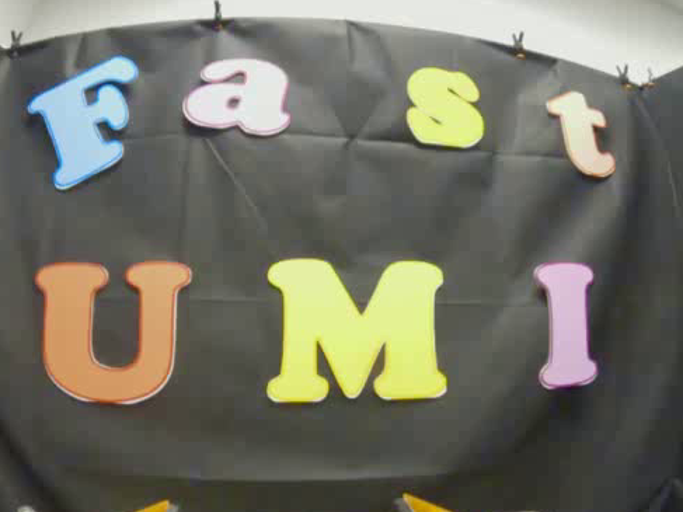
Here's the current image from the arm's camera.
- 3D dist the spot at pixel column 58, row 495 to the spot at pixel column 41, row 411 (centimeters): 20
- line length the spot at pixel column 268, row 246 to the spot at pixel column 657, row 373 (centimeters): 100
- the spot at pixel column 230, row 376 to the spot at pixel column 118, row 295 straight line (centimeters): 29
